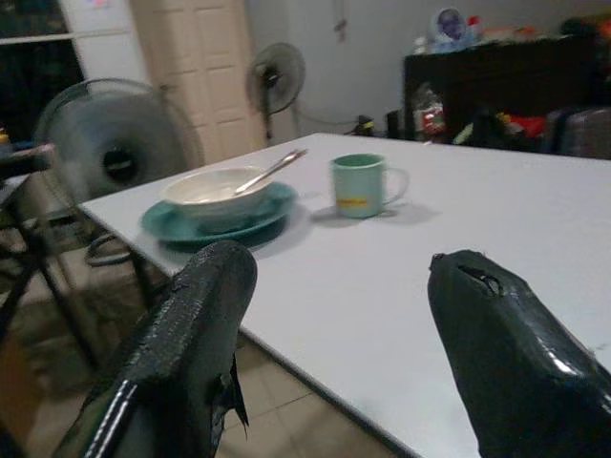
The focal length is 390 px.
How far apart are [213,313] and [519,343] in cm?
5.2

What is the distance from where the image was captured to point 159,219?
0.534 metres

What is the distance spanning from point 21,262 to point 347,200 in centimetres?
88.5

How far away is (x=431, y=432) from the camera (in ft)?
0.773

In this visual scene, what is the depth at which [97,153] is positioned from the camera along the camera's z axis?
97.1cm

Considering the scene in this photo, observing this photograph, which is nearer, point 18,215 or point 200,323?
point 200,323

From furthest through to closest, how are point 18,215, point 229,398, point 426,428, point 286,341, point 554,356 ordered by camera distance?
point 18,215
point 286,341
point 426,428
point 229,398
point 554,356

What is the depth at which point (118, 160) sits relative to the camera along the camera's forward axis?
3.222ft

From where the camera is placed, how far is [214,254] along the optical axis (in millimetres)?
86

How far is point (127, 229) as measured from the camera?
0.578 metres

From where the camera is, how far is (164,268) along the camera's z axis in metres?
0.457

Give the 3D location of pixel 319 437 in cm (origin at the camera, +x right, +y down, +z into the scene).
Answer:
(2.5, 48.4, 89.9)

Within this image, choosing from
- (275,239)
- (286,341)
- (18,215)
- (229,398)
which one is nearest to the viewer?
(229,398)

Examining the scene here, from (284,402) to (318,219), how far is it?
0.656 m

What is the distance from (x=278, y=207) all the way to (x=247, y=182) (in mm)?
56

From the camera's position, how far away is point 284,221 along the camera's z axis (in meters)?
0.542

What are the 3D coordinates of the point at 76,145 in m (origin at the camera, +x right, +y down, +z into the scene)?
(-0.580, -0.211, 0.962)

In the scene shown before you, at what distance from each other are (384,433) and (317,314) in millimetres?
129

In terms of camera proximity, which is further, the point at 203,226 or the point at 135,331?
the point at 203,226

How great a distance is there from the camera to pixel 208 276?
77mm

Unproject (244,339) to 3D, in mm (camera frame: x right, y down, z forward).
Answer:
(-57, 98, 345)

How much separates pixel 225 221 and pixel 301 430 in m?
0.655

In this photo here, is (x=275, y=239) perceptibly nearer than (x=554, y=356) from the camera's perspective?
No
